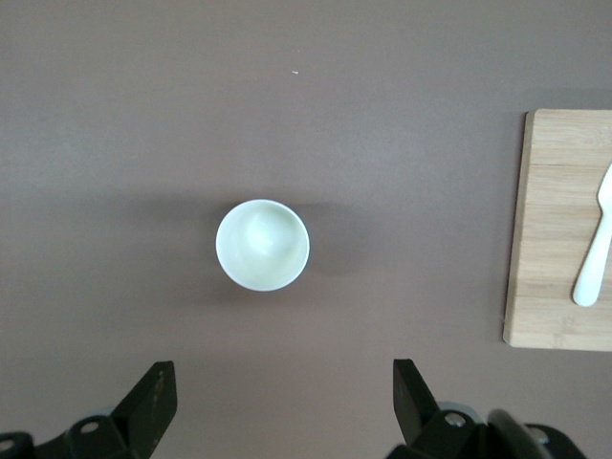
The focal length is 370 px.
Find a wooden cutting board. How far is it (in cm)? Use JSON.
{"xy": [566, 162], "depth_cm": 35.1}
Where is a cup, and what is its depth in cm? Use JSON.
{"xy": [262, 243], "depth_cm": 38.1}
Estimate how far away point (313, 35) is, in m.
0.35
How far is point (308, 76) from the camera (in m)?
0.36
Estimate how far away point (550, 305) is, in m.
0.37
